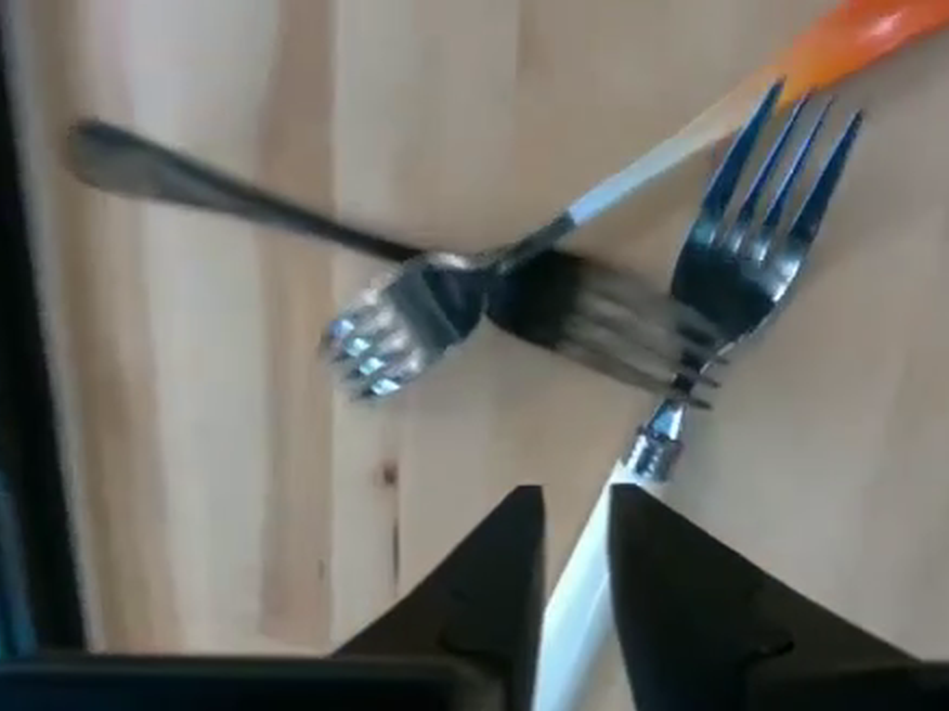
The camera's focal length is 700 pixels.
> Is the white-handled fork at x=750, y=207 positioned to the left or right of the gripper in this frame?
Right
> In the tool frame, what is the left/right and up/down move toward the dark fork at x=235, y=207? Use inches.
Left: 3.1 inches, up: 1.6 inches
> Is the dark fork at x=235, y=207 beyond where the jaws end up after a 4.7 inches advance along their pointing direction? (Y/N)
N
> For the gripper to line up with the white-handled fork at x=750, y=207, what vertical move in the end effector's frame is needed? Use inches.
Up: 1.7 inches
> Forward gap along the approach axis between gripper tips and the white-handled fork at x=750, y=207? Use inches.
Roughly 1.8 inches
